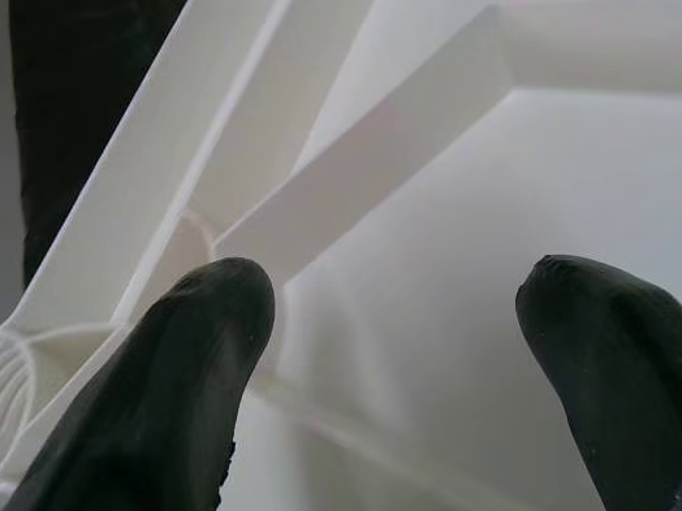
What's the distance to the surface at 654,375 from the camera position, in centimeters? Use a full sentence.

The depth of the surface at 654,375 is 6.3 cm.

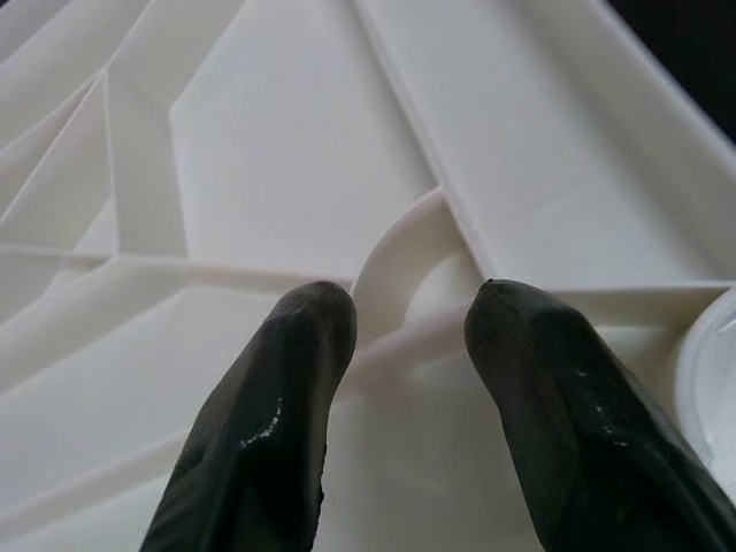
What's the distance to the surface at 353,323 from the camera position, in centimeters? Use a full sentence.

The depth of the surface at 353,323 is 10.3 cm.

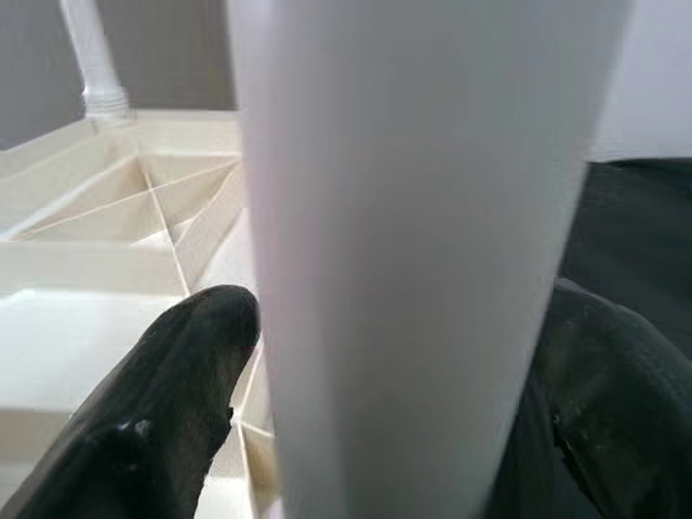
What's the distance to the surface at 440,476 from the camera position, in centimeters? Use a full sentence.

The depth of the surface at 440,476 is 6.7 cm.

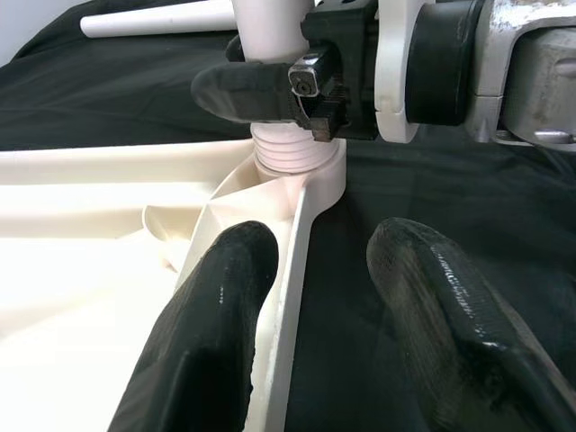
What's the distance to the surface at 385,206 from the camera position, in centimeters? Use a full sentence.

The depth of the surface at 385,206 is 25.2 cm.

